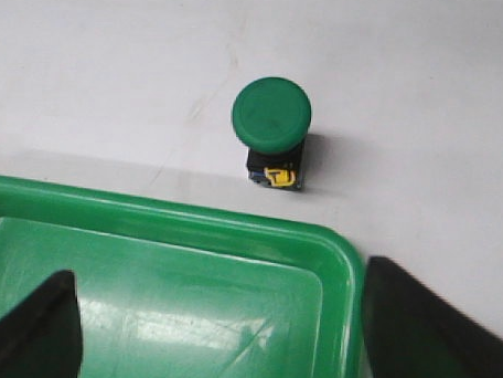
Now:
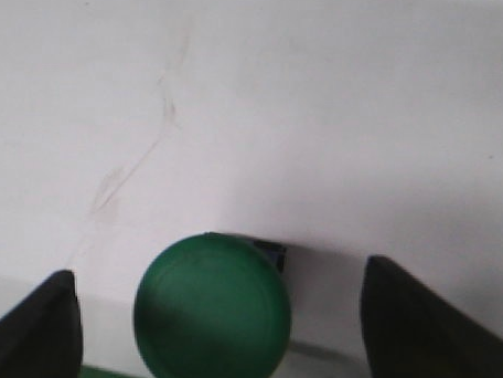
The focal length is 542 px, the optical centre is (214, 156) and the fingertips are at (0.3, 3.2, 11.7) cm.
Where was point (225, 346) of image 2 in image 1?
[279, 121]
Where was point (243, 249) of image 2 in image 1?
[287, 81]
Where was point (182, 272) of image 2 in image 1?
[256, 91]
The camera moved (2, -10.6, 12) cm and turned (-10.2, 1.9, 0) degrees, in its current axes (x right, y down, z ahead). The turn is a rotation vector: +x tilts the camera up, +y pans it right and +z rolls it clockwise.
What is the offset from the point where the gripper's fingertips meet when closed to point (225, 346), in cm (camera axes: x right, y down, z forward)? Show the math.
Match in image 1: (279, 121)
Lens distortion: small
Corrected for the turn = (279, 121) rotated by (10.2, -1.9, 0) degrees = (262, 22)
Disparity in y = 22 − 346 = -324 px
Pixels from centre = 22 − 156 = -134 px
Depth = (focal length × move down − pixels from centre × move ahead) ÷ disparity = (542 × (-10.6) − (-134) × 12) ÷ (-324) = (-5745.2 − (-1608)) ÷ (-324) = -4137.2 ÷ (-324) = 12.8 cm
Right of the camera = (x − centre x) × depth ÷ focal length = (225 − 214) × 12.8 ÷ 542 = 0.3 cm
Down from the camera = (y − centre y) × depth ÷ focal length = (346 − 156) × 12.8 ÷ 542 = 4.5 cm
Offset = (right, down, depth) − fingertips = (0.3, 4.5, 12.8) − (0.3, 3.2, 11.7) = (0.0, 1.3, 1.1) cm
Would the fingertips close on that exact spot? maybe
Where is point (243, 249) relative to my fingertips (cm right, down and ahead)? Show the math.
Match in image 1: (287, 81)
Lens distortion: small
Corrected for the turn = (287, 81) rotated by (10.2, -1.9, 0) degrees = (271, -20)
Disparity in y = -20 − 249 = -269 px
Pixels from centre = -20 − 156 = -176 px
Depth = (focal length × move down − pixels from centre × move ahead) ÷ disparity = (542 × (-10.6) − (-176) × 12) ÷ (-269) = (-5745.2 − (-2112)) ÷ (-269) = -3633.2 ÷ (-269) = 13.5 cm
Right of the camera = (x − centre x) × depth ÷ focal length = (243 − 214) × 13.5 ÷ 542 = 0.7 cm
Down from the camera = (y − centre y) × depth ÷ focal length = (249 − 156) × 13.5 ÷ 542 = 2.3 cm
Offset = (right, down, depth) − fingertips = (0.7, 2.3, 13.5) − (0.3, 3.2, 11.7) = (0.4, -0.9, 1.8) cm
Would the fingertips close on that exact spot? no
